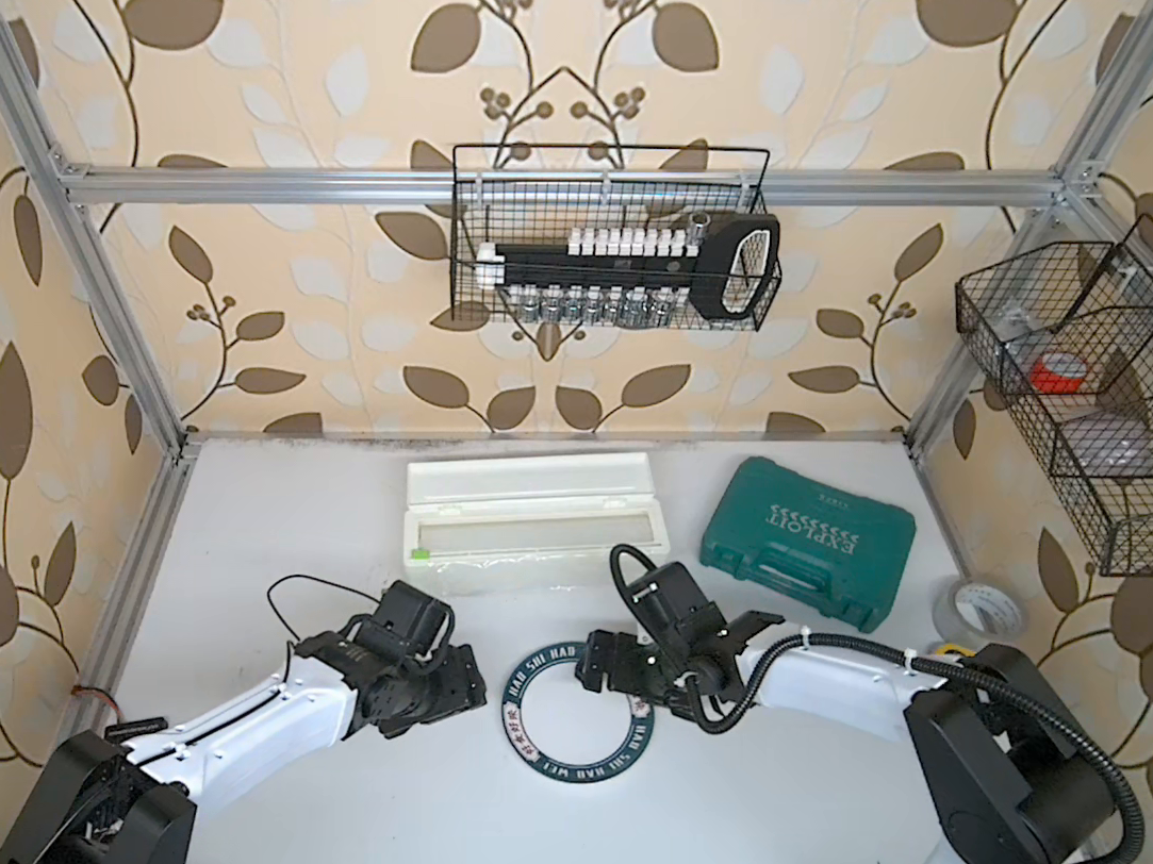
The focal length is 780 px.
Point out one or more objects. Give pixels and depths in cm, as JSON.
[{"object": "green tool case", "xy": [836, 551], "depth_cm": 103.0}]
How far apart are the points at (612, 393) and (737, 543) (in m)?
0.317
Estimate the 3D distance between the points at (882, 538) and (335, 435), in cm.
81.7
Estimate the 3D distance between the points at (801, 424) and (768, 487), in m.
0.192
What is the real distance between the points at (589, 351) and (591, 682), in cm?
50.9
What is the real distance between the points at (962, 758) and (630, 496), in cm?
61.4
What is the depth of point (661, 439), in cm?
123.1
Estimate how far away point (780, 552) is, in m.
1.034
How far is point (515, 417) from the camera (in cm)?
124.5
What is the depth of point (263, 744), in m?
0.527
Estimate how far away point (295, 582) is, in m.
0.809
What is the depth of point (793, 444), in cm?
122.9
